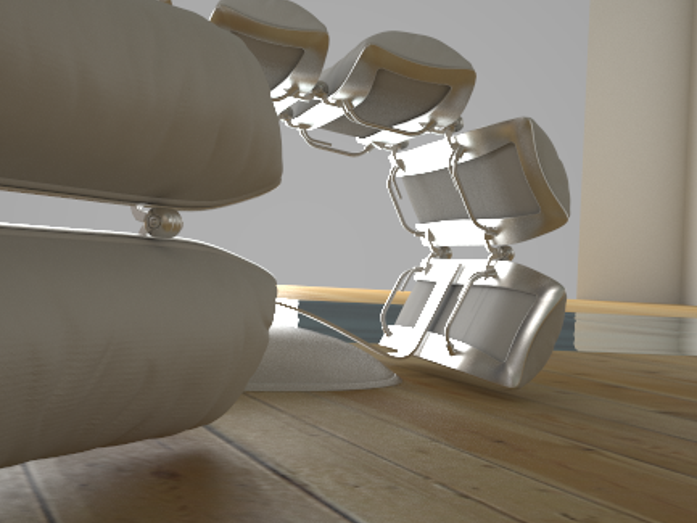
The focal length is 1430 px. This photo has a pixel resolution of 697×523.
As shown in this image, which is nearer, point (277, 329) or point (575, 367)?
point (277, 329)

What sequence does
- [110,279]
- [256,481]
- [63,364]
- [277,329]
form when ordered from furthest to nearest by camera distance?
1. [277,329]
2. [256,481]
3. [110,279]
4. [63,364]

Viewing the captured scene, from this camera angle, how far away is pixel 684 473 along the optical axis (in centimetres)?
102

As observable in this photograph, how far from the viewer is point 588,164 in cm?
812

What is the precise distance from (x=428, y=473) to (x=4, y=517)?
0.33 metres

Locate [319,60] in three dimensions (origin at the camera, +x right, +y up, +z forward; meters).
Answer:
(-0.03, 0.21, 1.48)

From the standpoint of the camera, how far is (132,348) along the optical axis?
0.80 metres

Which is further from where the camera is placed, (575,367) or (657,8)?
(657,8)

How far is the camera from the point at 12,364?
2.22ft

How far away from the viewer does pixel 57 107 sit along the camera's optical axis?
28.3 inches

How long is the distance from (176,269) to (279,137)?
6.1 inches

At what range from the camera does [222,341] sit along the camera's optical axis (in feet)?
2.99

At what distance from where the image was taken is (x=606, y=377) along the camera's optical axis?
1957 mm

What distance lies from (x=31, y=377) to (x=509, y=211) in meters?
0.93

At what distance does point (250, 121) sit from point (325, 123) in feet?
2.84

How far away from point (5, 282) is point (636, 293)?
774cm

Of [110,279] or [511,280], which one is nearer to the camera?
[110,279]

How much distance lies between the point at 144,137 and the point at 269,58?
2.26 feet

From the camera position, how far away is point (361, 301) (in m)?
5.14

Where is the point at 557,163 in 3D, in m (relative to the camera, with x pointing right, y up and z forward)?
(0.22, 0.10, 1.52)

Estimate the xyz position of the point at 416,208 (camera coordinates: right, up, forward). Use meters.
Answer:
(0.09, 0.07, 1.96)

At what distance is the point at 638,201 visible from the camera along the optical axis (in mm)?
8211

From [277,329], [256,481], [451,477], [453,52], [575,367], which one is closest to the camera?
[256,481]
